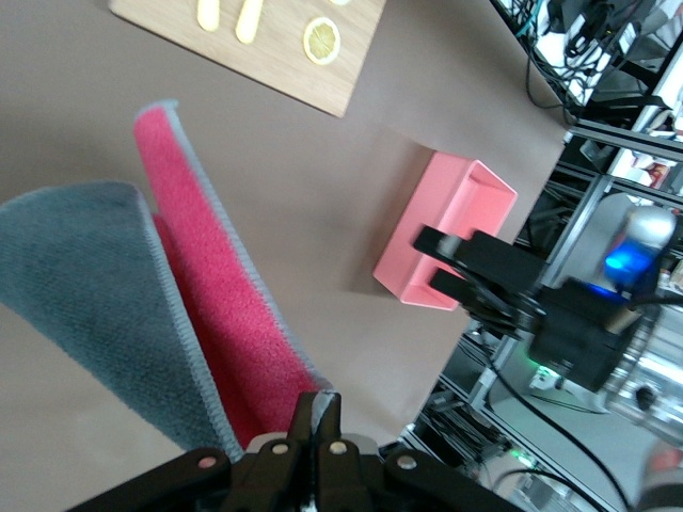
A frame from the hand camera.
camera-to-point <639, 383> minus camera-to-cloth at <204, 300>? About 0.120 meters.
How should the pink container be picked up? Grip one of its walls gently.
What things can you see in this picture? I can see blue-grey and pink fabric, a pink container, a wooden board with a lemon slice and pale yellow pieces on it, robot arms, and cables.
How far does the camera sit from point <195, 33>? About 0.475 meters.
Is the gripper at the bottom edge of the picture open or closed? It looks closed, or nearly so, on the fabric.
